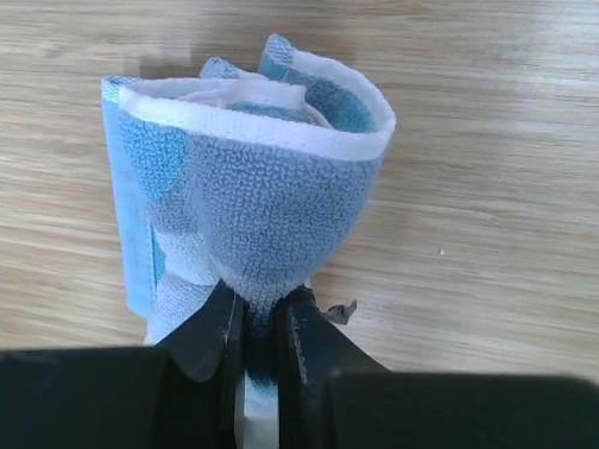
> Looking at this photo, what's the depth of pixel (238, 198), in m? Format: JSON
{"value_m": 0.105}
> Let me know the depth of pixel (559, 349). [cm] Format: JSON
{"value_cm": 19.8}
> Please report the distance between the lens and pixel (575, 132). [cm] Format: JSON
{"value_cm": 15.1}
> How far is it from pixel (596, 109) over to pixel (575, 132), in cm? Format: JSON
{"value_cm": 0.8}
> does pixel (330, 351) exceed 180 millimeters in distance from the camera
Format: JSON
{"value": false}
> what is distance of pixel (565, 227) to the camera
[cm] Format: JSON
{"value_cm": 16.9}
